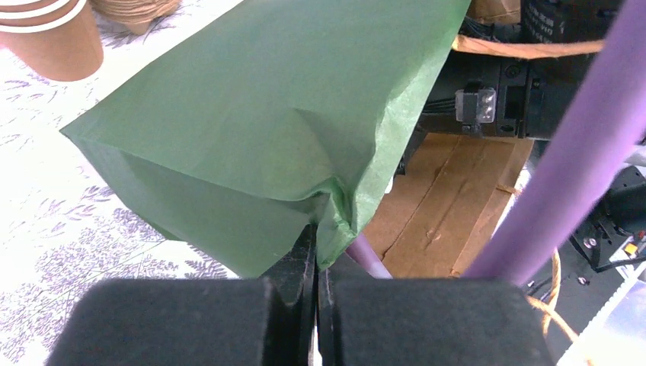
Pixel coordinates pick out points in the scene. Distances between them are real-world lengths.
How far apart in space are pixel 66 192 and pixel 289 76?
281 mm

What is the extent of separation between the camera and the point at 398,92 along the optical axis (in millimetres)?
113

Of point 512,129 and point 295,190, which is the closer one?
point 295,190

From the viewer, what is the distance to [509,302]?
33 millimetres

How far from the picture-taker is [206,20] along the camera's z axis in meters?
0.40

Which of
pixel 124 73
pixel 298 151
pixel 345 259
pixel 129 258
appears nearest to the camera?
pixel 345 259

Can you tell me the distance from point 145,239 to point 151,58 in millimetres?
202

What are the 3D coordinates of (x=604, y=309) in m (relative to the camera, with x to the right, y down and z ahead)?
(0.359, 0.158, 0.416)

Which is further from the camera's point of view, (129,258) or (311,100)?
(129,258)

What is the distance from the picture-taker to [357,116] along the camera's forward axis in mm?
115

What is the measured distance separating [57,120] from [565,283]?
605 millimetres

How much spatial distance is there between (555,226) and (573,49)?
81 mm

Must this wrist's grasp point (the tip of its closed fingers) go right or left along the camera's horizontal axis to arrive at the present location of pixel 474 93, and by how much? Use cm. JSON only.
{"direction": "right", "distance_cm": 7.3}

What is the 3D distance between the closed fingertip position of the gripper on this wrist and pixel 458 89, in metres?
0.10

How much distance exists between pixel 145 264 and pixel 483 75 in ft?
1.00

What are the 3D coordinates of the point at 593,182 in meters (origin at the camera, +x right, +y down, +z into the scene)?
(0.052, -0.001, 0.062)

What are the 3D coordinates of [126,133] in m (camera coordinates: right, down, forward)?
(-0.103, -0.027, 0.168)

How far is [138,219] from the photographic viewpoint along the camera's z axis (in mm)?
308

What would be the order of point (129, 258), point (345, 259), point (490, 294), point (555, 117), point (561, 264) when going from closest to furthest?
point (490, 294)
point (345, 259)
point (555, 117)
point (129, 258)
point (561, 264)

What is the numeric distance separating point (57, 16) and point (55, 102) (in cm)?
10.5

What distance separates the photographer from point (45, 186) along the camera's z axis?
295 millimetres

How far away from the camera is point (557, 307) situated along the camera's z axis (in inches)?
15.68

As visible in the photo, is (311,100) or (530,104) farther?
(530,104)

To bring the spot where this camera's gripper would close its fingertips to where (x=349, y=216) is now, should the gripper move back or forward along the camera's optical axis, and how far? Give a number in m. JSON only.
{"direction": "back", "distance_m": 0.045}

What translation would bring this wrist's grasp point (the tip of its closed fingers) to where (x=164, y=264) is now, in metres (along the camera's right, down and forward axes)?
(-0.146, 0.053, 0.152)

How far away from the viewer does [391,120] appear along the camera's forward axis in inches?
4.44

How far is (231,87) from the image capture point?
14.8cm
